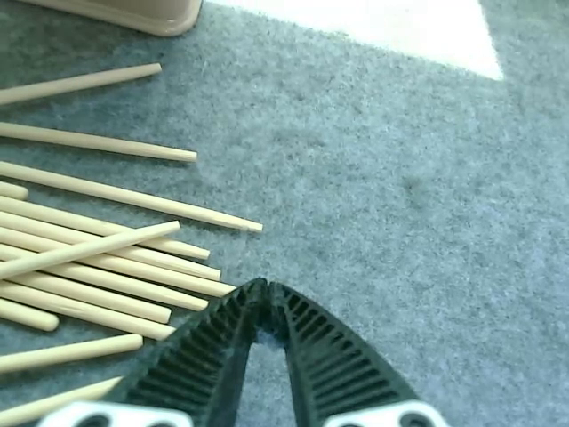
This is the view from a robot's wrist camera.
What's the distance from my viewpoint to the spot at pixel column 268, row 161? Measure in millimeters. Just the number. 192
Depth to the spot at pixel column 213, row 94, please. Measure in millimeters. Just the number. 199
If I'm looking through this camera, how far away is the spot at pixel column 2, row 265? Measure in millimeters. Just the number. 139
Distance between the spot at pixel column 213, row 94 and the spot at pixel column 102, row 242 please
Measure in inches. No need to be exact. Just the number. 4
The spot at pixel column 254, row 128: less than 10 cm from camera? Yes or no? No.
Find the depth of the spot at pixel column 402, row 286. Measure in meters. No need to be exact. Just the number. 0.18
